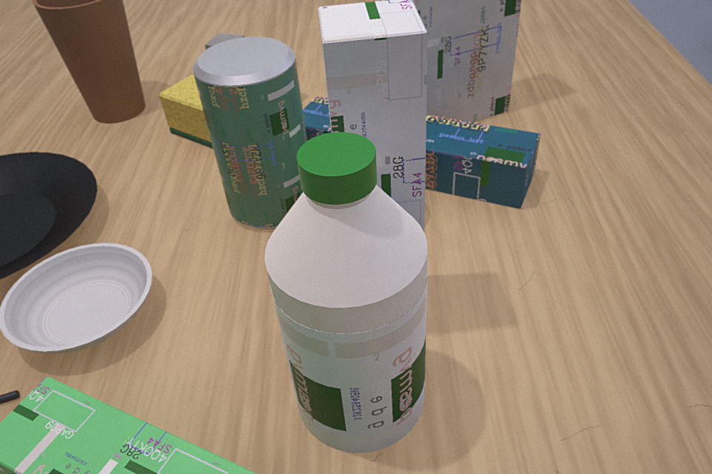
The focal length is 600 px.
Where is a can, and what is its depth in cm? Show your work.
Location: (254, 125)
Edges: (212, 144), (303, 120)
Apparent span = √((303 − 212)² + (144 − 120)²) = 94 px
True span ≈ 6.3 cm
Distance = focal length × true span / apparent span = 600 × 6.3 / 94 = 40.2 cm
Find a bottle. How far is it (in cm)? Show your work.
Location: (351, 298)
Edges: (271, 292), (426, 292)
Apparent span = 426 − 271 = 155 px
True span ≈ 6.5 cm
Distance = focal length × true span / apparent span = 600 × 6.5 / 155 = 25.2 cm
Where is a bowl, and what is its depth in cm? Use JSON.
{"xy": [76, 298], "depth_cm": 39.4}
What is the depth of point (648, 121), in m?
0.52
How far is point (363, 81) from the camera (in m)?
0.26
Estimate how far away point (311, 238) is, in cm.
23.2
